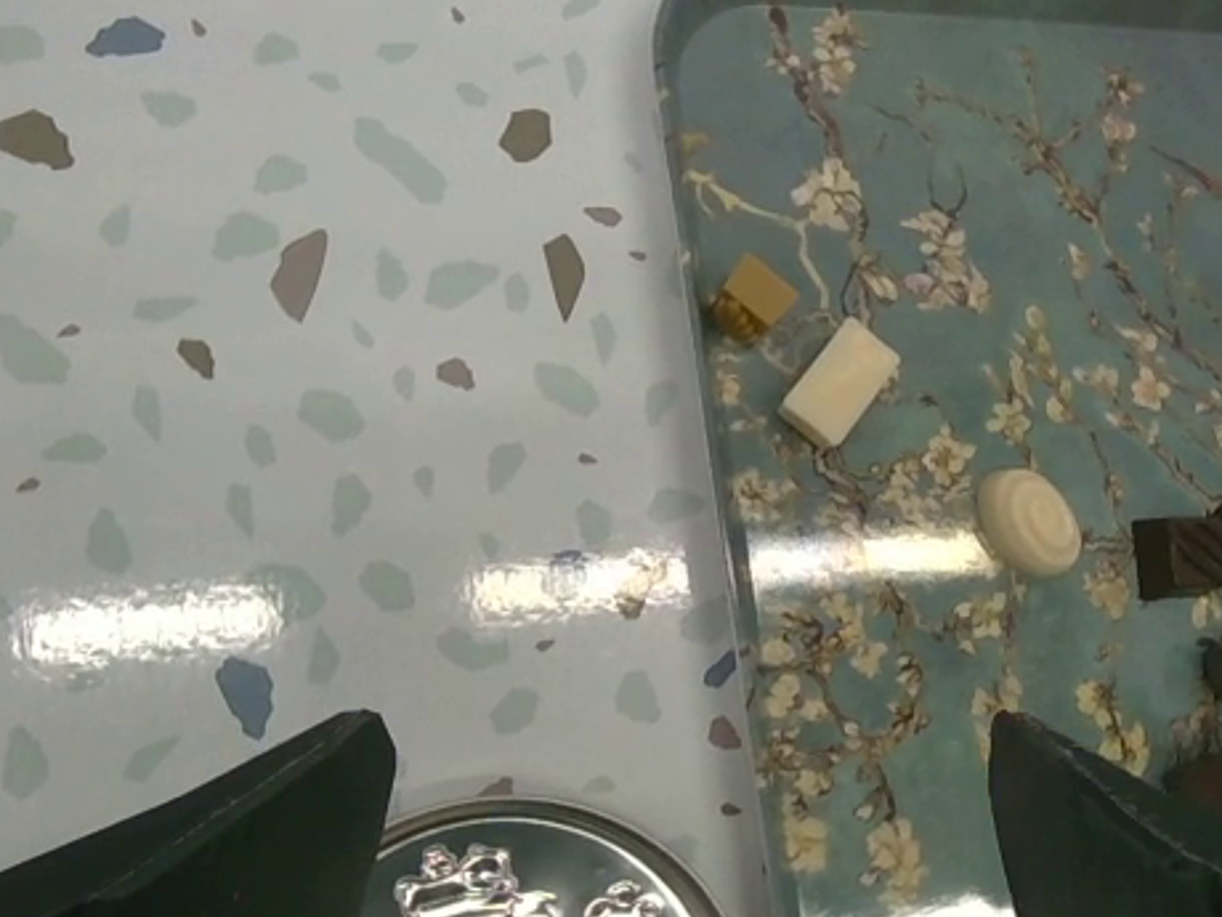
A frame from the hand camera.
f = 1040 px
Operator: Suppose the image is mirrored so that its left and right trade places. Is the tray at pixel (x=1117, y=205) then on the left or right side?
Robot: left
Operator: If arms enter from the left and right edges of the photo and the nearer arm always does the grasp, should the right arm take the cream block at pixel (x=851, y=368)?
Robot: yes
